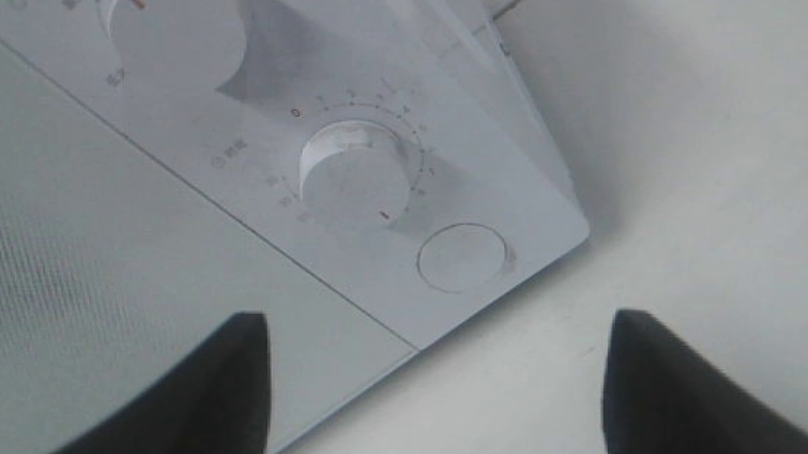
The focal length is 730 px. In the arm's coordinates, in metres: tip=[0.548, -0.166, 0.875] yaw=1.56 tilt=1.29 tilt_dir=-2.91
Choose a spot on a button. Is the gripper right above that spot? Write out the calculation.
Button: pixel (460, 257)
Spot straight below the gripper: below the image
Offset right in the image: about -0.059 m
Offset up in the image: about 0.121 m
Image right, in the arm's axes = (cos(yaw), sin(yaw)) = (cos(1.56), sin(1.56)) = (0.011, 1.000)
Image up, in the arm's axes = (-sin(yaw), cos(yaw)) = (-1.000, 0.011)
Move = offset right * image right + offset up * image up = -0.059 * (0.011, 1.000) + 0.121 * (-1.000, 0.011) = (-0.122, -0.058) m
Goal = tip + move = (0.548, -0.166) + (-0.122, -0.058) = (0.426, -0.224) m
Distance to move = sqrt((-0.122)^2 + (-0.058)^2) = 0.135 m
Lined up (within 0.02 m)? 0.135 >= 0.02, so no
